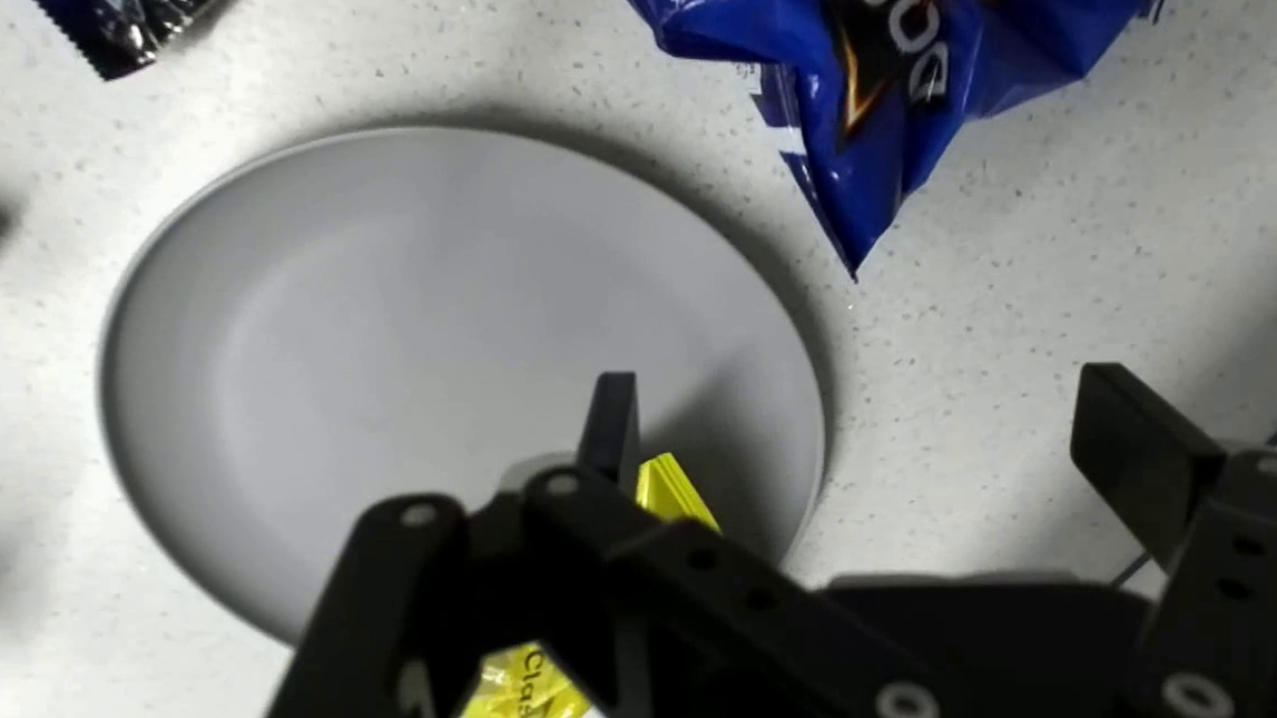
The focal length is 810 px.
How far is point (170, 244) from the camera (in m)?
0.264
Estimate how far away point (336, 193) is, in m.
0.264
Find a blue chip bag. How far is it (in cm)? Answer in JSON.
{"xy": [912, 20], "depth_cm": 21.6}
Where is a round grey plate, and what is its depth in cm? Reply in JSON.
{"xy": [387, 298], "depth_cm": 28.9}
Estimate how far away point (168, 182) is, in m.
0.268
